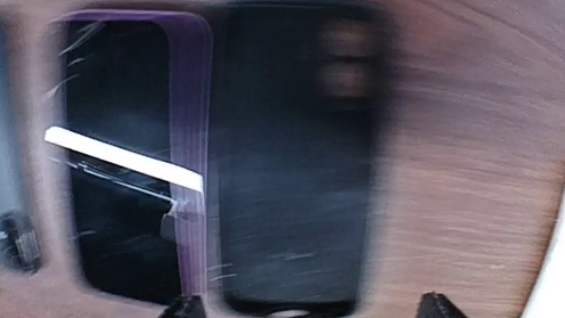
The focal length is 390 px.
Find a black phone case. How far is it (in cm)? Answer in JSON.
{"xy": [293, 138], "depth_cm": 16.7}
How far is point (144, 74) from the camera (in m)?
0.16
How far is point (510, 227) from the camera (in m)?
0.18
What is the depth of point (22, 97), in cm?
15.9
